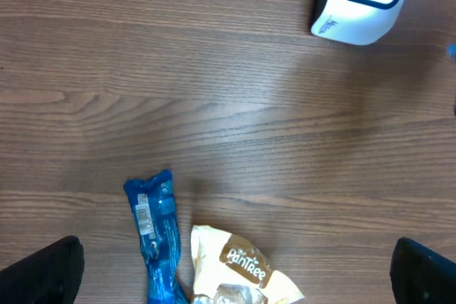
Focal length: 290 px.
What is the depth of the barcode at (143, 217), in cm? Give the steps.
Physical size ≈ 4.9 cm
Endpoints: (139, 194), (147, 234)
Size in the image = √((147 - 139)² + (234 - 194)²) = 41 px
Depth = focal length × physical size / size in the image = 290 × 4.9 / 41 = 34.7 cm
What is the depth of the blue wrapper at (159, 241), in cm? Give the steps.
Physical size ≈ 4.6 cm
Endpoints: (140, 244), (179, 239)
Size in the image = √((179 - 140)² + (244 - 239)²) = 39 px
Depth = focal length × physical size / size in the image = 290 × 4.6 / 39 = 34.2 cm
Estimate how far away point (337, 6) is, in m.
0.325
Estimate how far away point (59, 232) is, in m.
0.359
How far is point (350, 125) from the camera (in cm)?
39.9
